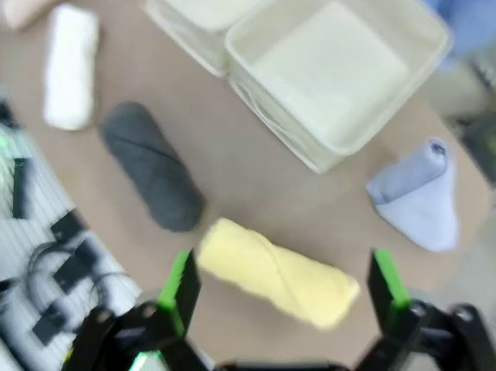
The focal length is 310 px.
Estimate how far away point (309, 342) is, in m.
0.47
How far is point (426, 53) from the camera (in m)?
0.46
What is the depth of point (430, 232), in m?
0.45
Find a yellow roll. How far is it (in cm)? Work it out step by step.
Pixel: (277, 273)
Edge pixels: (265, 299), (288, 249)
Apparent size = √((288 - 265)² + (299 - 249)²) = 55 px
Real size ≈ 7.8 cm
Depth = focal length · real size / apparent size = 310 · 7.8 / 55 = 44.0 cm
